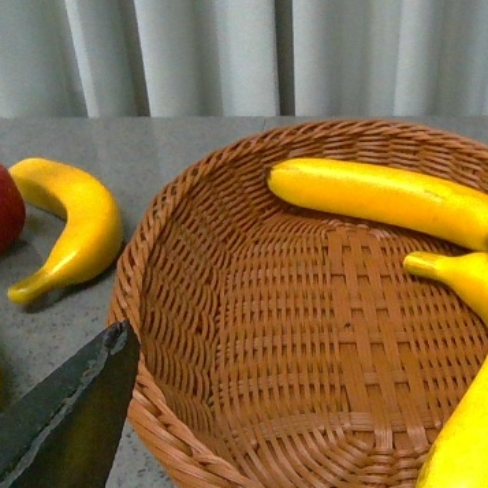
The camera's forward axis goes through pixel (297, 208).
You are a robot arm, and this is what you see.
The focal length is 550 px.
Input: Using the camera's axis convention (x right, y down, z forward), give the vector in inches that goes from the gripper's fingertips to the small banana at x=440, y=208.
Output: (3.4, -0.9, 10.0)
